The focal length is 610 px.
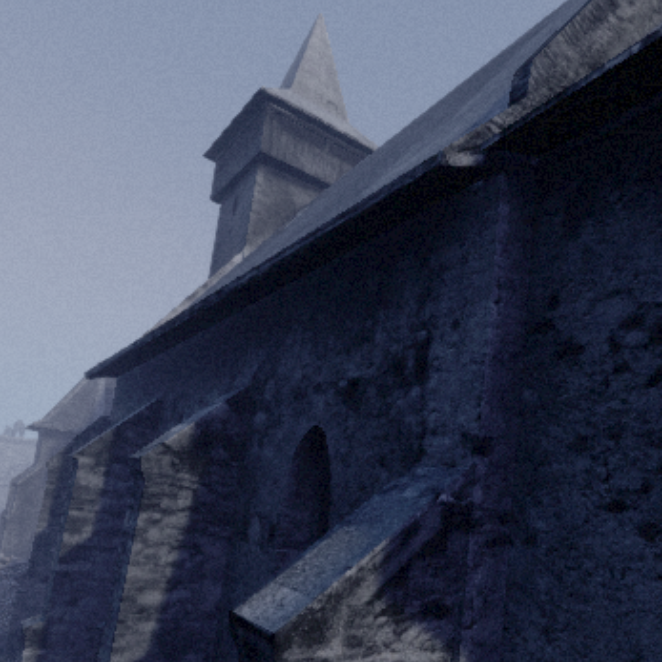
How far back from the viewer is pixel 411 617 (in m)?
3.50

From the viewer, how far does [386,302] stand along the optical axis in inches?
214

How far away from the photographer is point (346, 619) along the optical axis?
3.30m

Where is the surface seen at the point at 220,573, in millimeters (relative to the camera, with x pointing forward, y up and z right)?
(7231, -2943, -1323)

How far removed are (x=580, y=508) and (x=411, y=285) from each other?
2366 millimetres

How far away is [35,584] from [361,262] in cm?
1293

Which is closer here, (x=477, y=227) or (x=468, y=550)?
(x=468, y=550)

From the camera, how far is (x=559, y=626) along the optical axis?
3356 mm

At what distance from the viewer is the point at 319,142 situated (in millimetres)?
19105

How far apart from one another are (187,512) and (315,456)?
189 centimetres

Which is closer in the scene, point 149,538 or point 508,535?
point 508,535

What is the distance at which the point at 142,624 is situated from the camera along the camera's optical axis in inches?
264

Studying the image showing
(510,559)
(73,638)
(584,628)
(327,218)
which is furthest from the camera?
(73,638)

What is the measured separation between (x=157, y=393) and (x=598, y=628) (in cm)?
1009

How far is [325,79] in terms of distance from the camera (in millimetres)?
21065

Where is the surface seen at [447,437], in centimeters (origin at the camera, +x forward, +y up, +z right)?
(422, -77, 84)

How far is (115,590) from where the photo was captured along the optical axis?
7.03 m

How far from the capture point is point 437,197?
4977 millimetres

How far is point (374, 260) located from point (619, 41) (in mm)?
2822

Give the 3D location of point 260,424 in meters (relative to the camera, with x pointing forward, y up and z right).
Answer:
(7.29, -1.14, -0.80)

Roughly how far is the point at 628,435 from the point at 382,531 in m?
1.59

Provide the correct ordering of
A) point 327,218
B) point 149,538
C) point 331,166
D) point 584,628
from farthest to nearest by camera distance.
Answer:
point 331,166
point 327,218
point 149,538
point 584,628

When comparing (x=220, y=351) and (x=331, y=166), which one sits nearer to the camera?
(x=220, y=351)
